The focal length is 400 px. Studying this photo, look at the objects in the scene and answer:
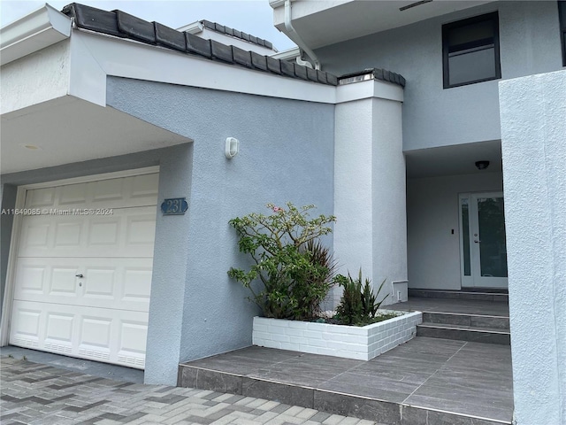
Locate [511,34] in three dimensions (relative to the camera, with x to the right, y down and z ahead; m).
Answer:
(4.11, -3.19, 7.16)

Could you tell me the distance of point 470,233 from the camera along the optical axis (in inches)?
371

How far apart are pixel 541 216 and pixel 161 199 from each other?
3.87m

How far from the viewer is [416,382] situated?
3.77 meters

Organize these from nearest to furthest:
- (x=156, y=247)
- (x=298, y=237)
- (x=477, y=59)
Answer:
(x=156, y=247)
(x=298, y=237)
(x=477, y=59)

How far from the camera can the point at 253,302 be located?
5.46 m

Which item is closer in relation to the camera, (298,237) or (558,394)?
(558,394)

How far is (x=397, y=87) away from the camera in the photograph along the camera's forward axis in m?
7.74

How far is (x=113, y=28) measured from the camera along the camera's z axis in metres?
3.55

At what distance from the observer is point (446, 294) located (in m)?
8.70

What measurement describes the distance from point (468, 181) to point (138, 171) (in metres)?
7.64

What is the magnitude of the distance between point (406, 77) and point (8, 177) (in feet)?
24.9

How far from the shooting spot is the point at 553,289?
240 centimetres

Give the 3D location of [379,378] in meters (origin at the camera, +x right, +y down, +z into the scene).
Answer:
(0.95, 1.62, 3.90)

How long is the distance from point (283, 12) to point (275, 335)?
649cm

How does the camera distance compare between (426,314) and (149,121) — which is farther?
(426,314)

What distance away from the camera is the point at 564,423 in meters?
2.35

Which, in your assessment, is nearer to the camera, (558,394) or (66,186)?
(558,394)

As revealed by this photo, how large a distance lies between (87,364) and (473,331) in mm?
5403

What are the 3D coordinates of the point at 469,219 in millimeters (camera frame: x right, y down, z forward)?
(4440, 158, 9492)

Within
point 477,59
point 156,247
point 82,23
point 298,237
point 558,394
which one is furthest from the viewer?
point 477,59

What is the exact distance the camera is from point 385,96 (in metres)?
7.39

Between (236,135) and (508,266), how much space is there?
3.68 m
